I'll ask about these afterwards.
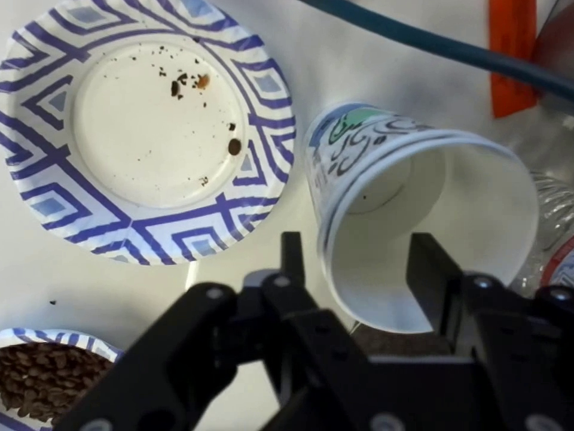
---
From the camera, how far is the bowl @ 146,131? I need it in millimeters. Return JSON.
{"value_mm": 257}

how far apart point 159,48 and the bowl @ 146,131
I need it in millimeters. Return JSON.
{"value_mm": 48}

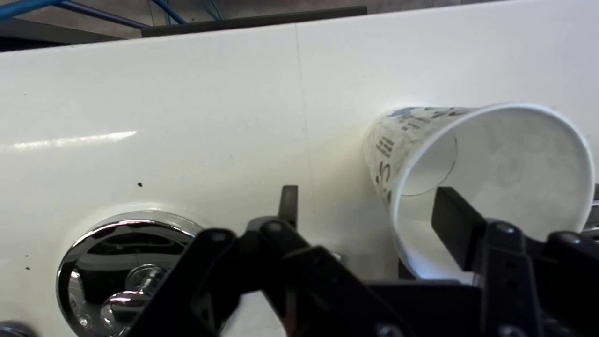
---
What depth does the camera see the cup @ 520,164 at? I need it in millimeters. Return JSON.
{"value_mm": 197}

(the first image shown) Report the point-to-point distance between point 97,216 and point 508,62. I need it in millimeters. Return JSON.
{"value_mm": 227}

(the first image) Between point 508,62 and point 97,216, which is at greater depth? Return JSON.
{"value": "point 97,216"}

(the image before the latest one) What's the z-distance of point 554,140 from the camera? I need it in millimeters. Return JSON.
{"value_mm": 307}

